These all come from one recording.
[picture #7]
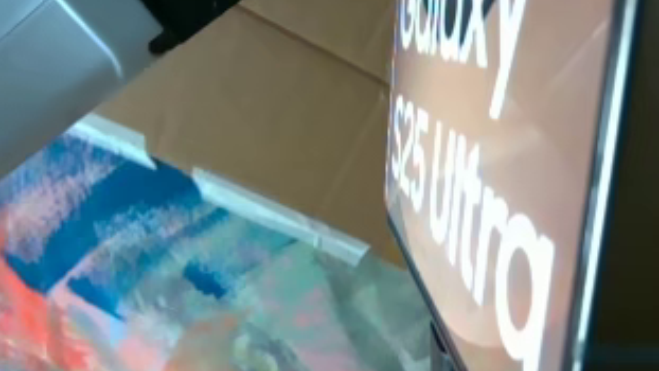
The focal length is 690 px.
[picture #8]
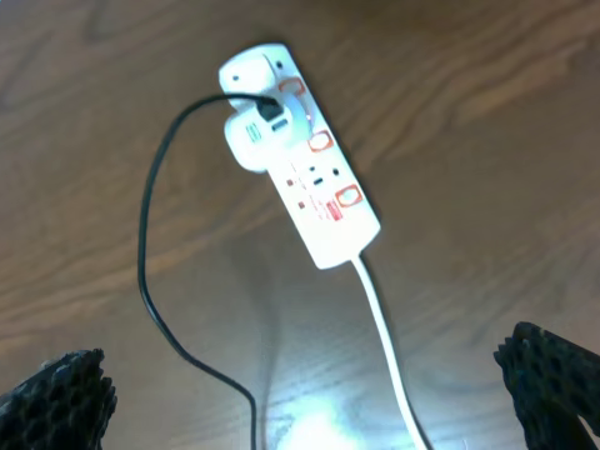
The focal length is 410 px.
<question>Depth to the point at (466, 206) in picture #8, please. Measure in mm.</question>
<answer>358 mm</answer>
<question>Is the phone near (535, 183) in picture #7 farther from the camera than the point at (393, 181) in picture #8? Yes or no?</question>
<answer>no</answer>
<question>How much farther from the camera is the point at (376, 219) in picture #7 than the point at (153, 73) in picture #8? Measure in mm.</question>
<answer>464 mm</answer>
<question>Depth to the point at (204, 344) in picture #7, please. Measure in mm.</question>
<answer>1015 mm</answer>
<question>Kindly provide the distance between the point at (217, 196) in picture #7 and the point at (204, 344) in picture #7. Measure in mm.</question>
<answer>250 mm</answer>
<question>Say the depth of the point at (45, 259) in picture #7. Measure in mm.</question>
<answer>986 mm</answer>
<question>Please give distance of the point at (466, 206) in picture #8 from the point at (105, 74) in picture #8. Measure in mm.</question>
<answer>376 mm</answer>
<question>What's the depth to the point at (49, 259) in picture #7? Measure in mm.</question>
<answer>984 mm</answer>
